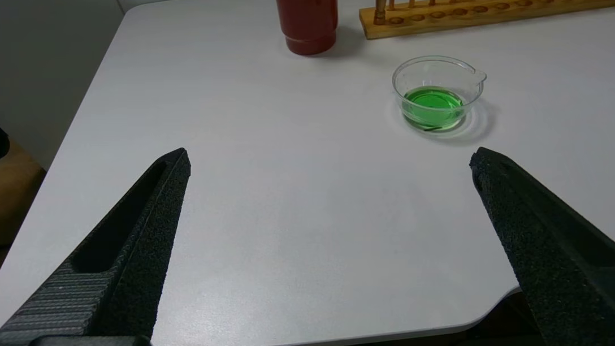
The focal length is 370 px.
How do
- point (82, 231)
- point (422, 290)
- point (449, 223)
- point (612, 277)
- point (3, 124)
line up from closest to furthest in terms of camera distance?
1. point (612, 277)
2. point (422, 290)
3. point (449, 223)
4. point (82, 231)
5. point (3, 124)

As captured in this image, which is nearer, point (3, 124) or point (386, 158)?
point (386, 158)

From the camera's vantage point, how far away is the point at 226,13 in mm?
582

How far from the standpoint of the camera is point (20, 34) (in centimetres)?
70.4

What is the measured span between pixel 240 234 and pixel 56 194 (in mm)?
216

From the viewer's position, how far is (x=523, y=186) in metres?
0.098

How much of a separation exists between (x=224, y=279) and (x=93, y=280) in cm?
23.9

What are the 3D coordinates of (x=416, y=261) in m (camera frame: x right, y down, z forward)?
(0.087, 0.071, 0.293)

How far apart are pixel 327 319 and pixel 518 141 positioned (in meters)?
0.253

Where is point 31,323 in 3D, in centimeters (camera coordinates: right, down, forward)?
(-5.0, 2.7, 6.5)

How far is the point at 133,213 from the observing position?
0.092 metres

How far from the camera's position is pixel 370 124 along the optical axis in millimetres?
396

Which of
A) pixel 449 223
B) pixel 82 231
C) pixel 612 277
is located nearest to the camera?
pixel 612 277

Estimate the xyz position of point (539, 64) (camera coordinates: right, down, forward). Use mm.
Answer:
(272, -127, 425)

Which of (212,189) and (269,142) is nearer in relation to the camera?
(212,189)

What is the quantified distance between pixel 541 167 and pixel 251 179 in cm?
27.4

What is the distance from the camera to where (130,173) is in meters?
0.390

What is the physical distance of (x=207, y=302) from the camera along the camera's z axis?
0.290 m

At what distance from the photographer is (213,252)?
0.318 metres

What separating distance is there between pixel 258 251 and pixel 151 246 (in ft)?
0.750

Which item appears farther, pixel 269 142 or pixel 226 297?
pixel 269 142

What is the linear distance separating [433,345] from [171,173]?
0.240 metres

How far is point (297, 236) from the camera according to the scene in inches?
12.59
